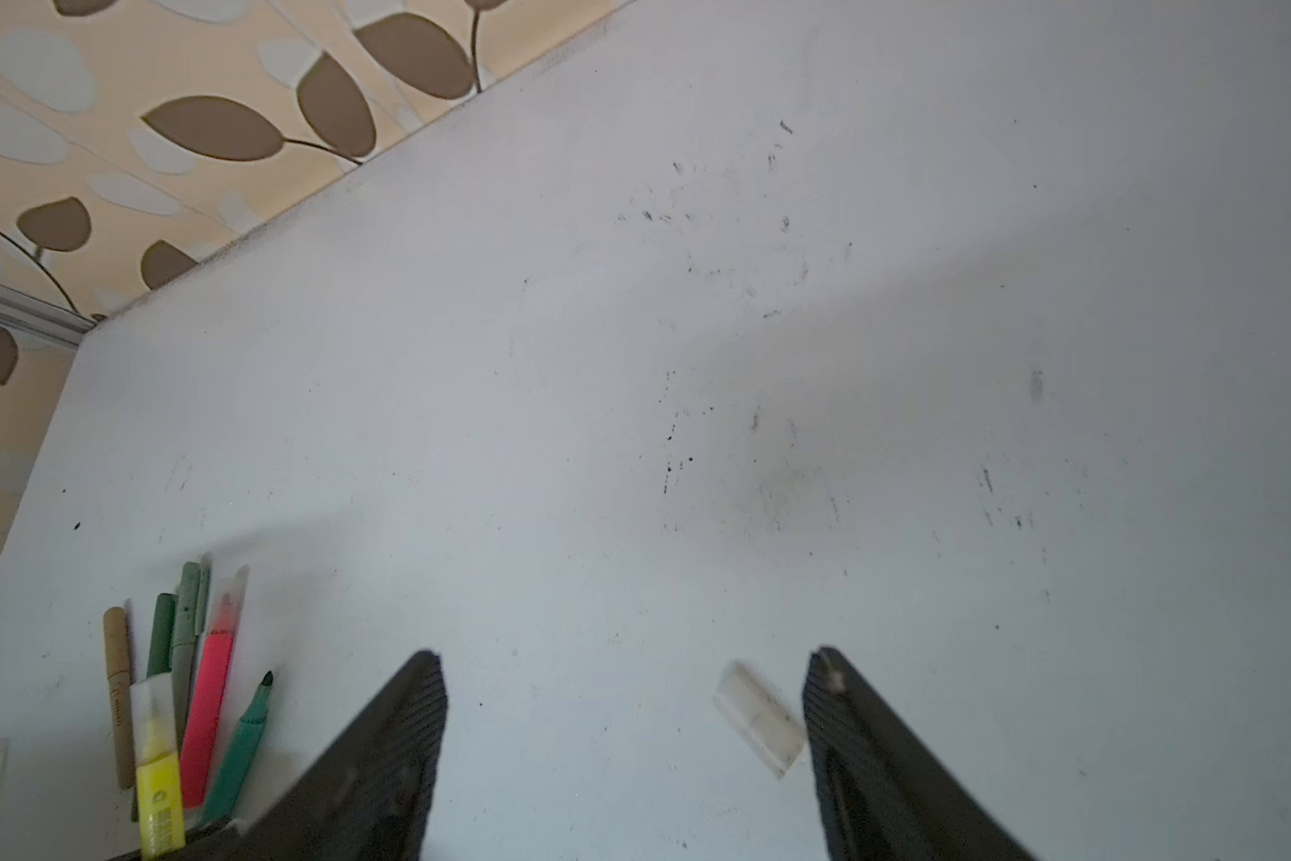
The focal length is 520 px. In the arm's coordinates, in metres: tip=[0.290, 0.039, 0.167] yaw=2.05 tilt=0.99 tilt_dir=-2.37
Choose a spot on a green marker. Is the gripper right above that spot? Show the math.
Green marker: pixel (219, 804)
Where the gripper would land: (766, 666)
Gap right in the image ≈ -0.328 m
Gap up in the image ≈ -0.068 m
Image right, in the arm's axes = (cos(yaw), sin(yaw)) = (cos(2.05), sin(2.05)) = (-0.461, 0.887)
Image up, in the arm's axes = (-sin(yaw), cos(yaw)) = (-0.887, -0.461)
Move = gap right × image right + gap up × image up = -0.328 × (-0.461, 0.887) + (-0.068) × (-0.887, -0.461) = (0.212, -0.260) m
Goal = tip + move = (0.290, 0.039) + (0.212, -0.260) = (0.502, -0.221) m
Distance to move = √(0.212² + (-0.260)²) = 0.335 m
Lined up (within 0.02 m)? 0.335 ≥ 0.02, so no
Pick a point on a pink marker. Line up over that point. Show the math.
Pink marker: pixel (225, 600)
Where the gripper would land: (766, 666)
Gap right in the image ≈ -0.377 m
Gap up in the image ≈ 0.039 m
Image right, in the arm's axes = (cos(yaw), sin(yaw)) = (cos(2.05), sin(2.05)) = (-0.461, 0.887)
Image up, in the arm's axes = (-sin(yaw), cos(yaw)) = (-0.887, -0.461)
Move = gap right × image right + gap up × image up = -0.377 × (-0.461, 0.887) + 0.039 × (-0.887, -0.461) = (0.139, -0.352) m
Goal = tip + move = (0.290, 0.039) + (0.139, -0.352) = (0.429, -0.313) m
Distance to move = √(0.139² + (-0.352)²) = 0.378 m
Lined up to begin with (within 0.02 m)? 0.378 ≥ 0.02, so no
